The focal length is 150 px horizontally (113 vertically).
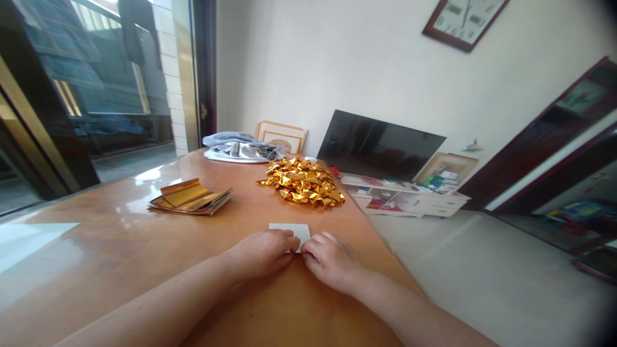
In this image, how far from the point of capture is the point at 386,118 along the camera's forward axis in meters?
1.532

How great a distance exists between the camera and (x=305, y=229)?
41.3 centimetres

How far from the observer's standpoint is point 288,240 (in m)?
0.280

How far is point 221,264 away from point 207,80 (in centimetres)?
144.8

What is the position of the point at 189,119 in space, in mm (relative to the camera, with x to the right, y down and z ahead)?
(-927, -604, 1190)

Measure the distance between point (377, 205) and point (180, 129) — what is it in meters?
2.345

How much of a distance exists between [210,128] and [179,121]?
0.241m

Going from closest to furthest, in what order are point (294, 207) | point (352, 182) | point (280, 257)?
1. point (280, 257)
2. point (294, 207)
3. point (352, 182)

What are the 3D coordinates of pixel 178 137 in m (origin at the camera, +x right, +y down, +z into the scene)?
(-1.128, -0.464, 1.322)

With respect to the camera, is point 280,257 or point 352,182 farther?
point 352,182

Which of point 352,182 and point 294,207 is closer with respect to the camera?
point 294,207

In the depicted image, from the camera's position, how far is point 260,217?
43.4 centimetres

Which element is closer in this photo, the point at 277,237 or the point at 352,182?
the point at 277,237

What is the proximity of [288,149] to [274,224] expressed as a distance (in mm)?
1337

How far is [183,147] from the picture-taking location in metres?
1.355

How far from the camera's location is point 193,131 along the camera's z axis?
1.241 metres

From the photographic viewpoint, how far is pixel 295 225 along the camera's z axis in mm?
417

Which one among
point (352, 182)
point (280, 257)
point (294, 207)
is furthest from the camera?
point (352, 182)

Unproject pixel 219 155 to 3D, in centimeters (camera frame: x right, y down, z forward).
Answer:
(-47.5, -15.5, 80.7)

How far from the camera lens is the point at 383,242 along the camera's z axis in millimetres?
435

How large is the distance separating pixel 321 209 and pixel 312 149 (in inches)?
45.64

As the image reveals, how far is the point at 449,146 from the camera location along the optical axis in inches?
79.09

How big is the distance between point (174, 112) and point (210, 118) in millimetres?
269
